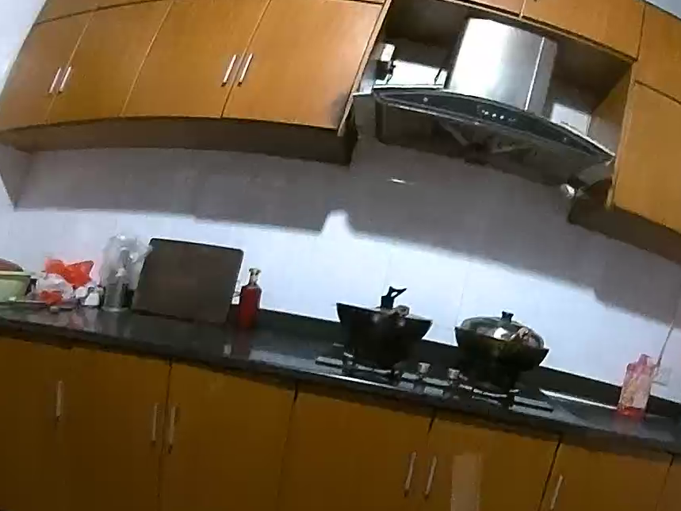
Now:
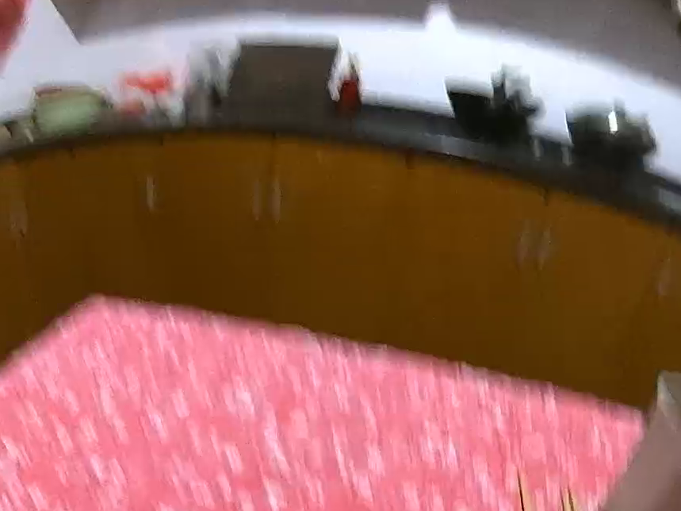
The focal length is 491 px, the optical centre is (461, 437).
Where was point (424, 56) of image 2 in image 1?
[323, 259]
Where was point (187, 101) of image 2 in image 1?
[101, 296]
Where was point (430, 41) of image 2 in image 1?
[329, 244]
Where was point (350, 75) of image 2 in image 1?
[251, 285]
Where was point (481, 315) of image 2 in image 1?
out of view
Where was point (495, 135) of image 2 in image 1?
[384, 354]
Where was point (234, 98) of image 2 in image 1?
[141, 305]
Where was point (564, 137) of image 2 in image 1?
[455, 350]
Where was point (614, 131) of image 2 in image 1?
[501, 342]
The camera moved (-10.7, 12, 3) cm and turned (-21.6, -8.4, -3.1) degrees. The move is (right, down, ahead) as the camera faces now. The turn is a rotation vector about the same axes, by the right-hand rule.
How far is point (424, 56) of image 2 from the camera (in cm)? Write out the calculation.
Same point in image 1: (323, 259)
Lens distortion: too large to triangulate
Depth ≈ 136.1 cm
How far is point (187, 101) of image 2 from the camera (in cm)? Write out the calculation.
Same point in image 1: (101, 296)
Lens distortion: too large to triangulate
Depth ≈ 129.9 cm
